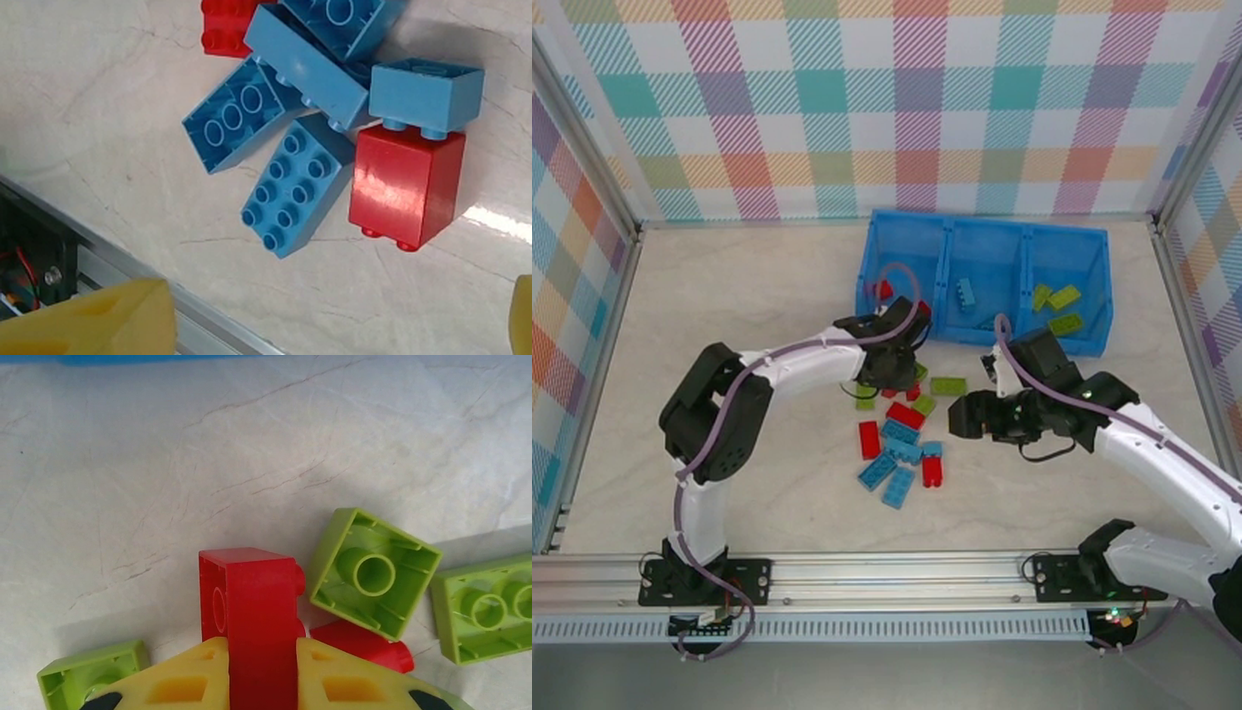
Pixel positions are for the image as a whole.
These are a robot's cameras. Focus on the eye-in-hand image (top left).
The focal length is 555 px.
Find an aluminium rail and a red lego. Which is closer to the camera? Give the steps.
Aluminium rail: pixel (99, 250), depth ≈ 38.8 cm
Red lego: pixel (409, 186), depth ≈ 20.2 cm
Depths: 20.2 < 38.8
Closer to the camera: red lego
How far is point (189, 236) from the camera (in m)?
0.328
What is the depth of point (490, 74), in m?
0.211
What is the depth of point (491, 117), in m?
0.213
